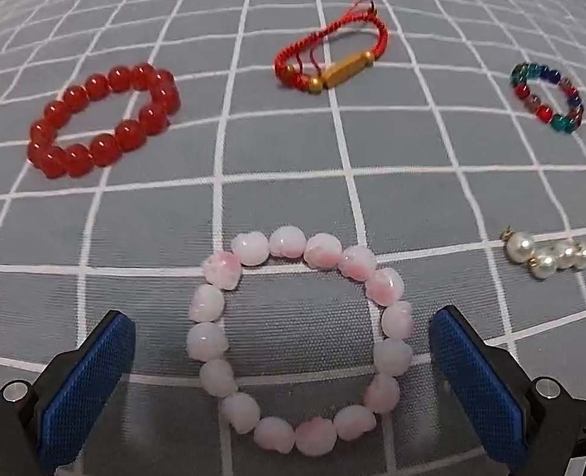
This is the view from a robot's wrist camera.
| estimated depth of the spot at pixel (334, 0) (centimetres) | 22 |
| estimated depth of the spot at pixel (434, 63) (centimetres) | 18 |
| estimated depth of the spot at pixel (421, 258) (centimetres) | 13 |
| estimated depth of the spot at pixel (521, 144) (centimetres) | 16 |
| estimated depth of the spot at pixel (14, 395) (centimetres) | 6 |
